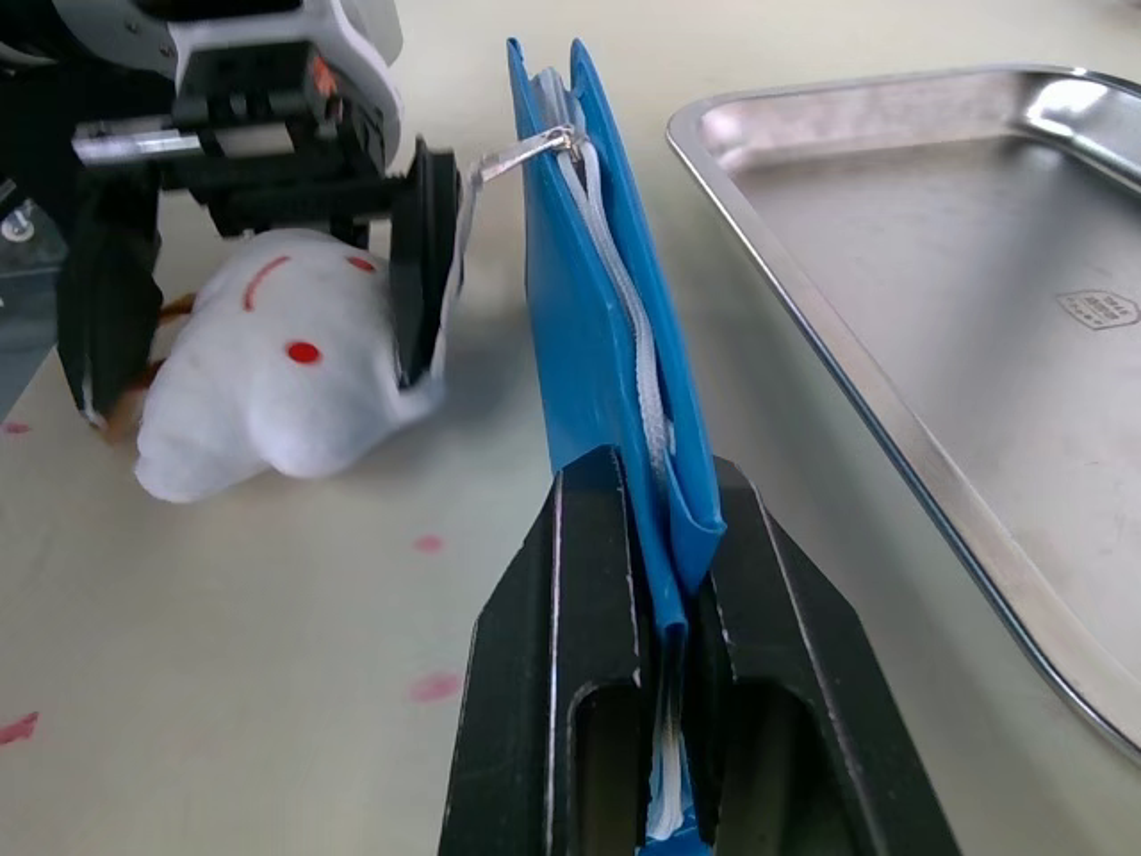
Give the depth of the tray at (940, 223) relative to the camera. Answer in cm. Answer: 28
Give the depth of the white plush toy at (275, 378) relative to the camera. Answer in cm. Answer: 16
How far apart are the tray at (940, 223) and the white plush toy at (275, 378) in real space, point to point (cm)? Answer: 25
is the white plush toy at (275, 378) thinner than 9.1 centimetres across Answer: Yes.
